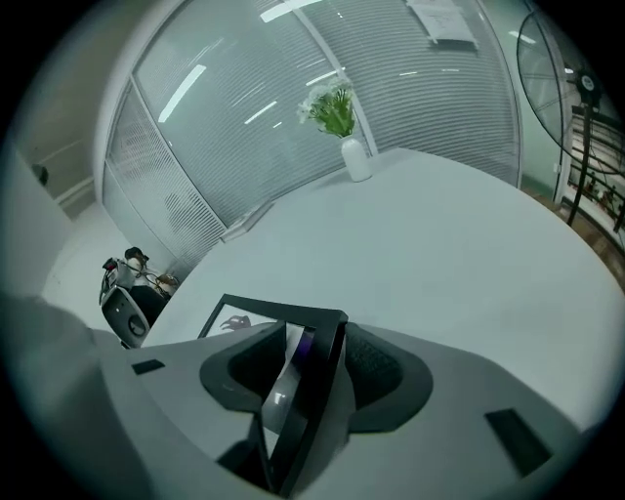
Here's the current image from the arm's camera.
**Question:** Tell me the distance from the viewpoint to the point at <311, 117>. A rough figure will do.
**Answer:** Around 0.31 m.

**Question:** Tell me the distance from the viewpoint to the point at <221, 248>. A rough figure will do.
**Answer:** Around 0.58 m.

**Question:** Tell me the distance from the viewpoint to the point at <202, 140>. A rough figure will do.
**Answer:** Around 0.62 m.

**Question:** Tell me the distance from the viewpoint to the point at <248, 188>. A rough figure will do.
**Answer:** Around 0.82 m.

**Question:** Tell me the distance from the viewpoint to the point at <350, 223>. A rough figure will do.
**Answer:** Around 0.24 m.

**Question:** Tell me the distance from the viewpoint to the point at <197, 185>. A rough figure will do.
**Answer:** Around 0.81 m.

